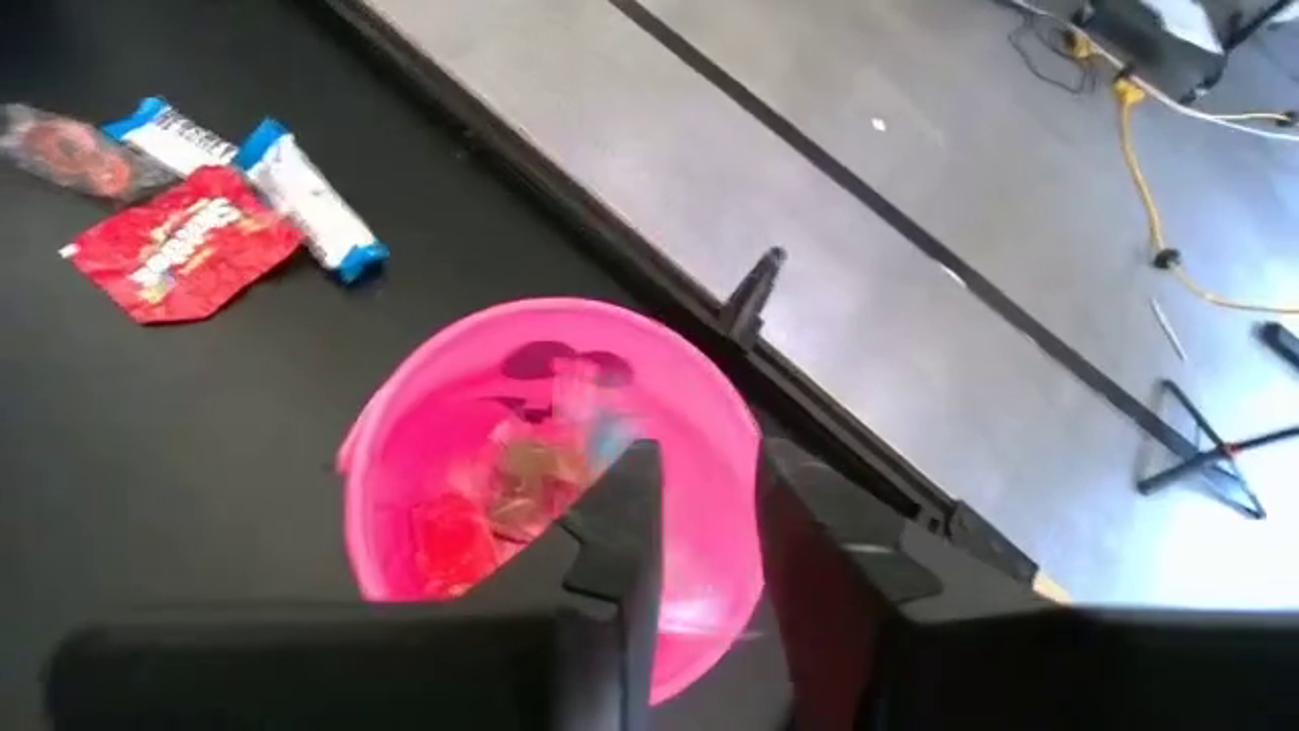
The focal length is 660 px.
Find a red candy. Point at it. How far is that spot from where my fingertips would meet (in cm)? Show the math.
Where the fingertips would meet: at (710, 475), depth ≈ 10.9 cm
Red candy: at (187, 246), depth ≈ 32.7 cm
Ahead = object depth − fingertip depth = 32.7 − 10.9 = 21.8 cm
Right of the fingertips ≈ -23.9 cm
Down from the fingertips ≈ -7.6 cm
Straight-line distance = √(ahead² + right² + down²) = √(21.8² + (-23.9)² + (-7.6)²) = 33.2 cm
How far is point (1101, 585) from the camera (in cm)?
143.7
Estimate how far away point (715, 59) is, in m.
1.805
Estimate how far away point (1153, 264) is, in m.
1.969
